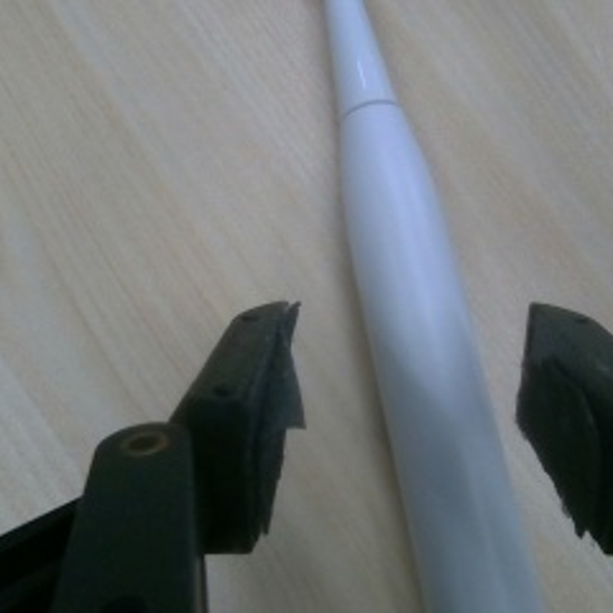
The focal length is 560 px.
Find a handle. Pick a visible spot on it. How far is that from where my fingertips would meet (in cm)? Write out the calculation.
Where the fingertips would meet: at (400, 348), depth ≈ 11.2 cm
Handle: at (427, 371), depth ≈ 10.9 cm
Forward = object depth - fingertip depth = 10.9 - 11.2 = -0.3 cm
Right of the fingertips ≈ 0.5 cm
Down from the fingertips ≈ 0.4 cm
Distance = √(forward² + right² + down²) = √((-0.3)² + 0.5² + 0.4²) = 0.7 cm
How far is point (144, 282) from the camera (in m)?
0.15
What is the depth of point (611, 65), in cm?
16.4
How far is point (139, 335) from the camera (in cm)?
14.4
